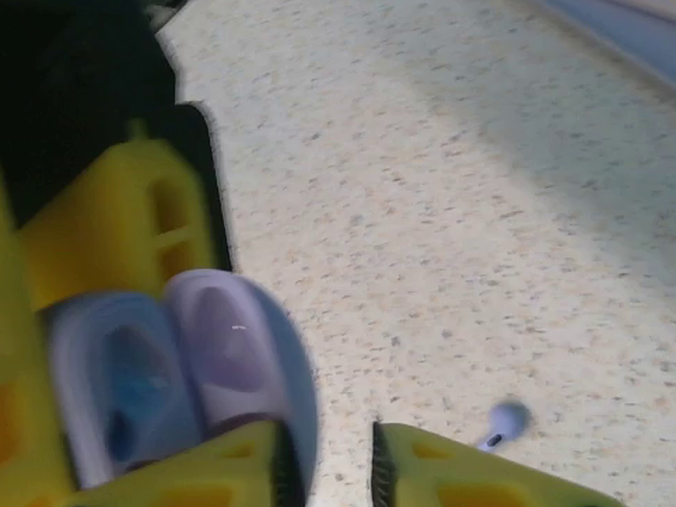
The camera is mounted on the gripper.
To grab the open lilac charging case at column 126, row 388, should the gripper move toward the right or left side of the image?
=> left
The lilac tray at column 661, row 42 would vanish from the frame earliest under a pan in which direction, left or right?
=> left
